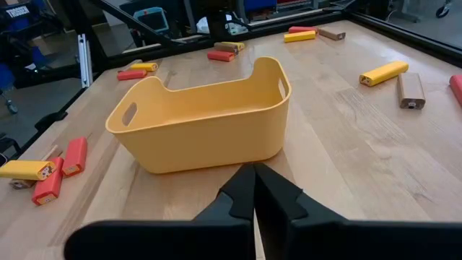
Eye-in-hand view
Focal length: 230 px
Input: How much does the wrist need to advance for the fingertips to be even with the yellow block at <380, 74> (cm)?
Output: Around 26.3 cm to go.
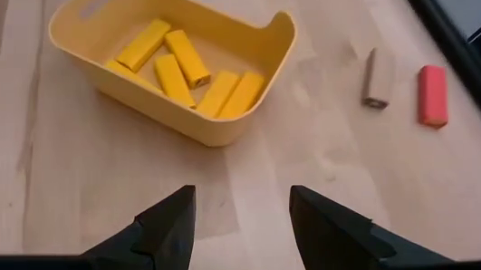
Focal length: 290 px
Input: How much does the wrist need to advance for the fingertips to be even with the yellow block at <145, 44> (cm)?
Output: Around 24.3 cm to go.
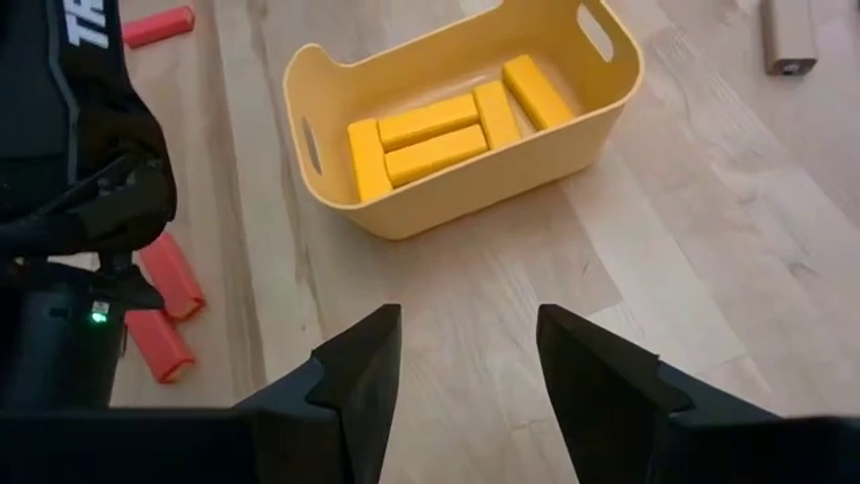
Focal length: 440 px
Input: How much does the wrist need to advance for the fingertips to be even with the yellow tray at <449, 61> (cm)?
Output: Around 26.5 cm to go.
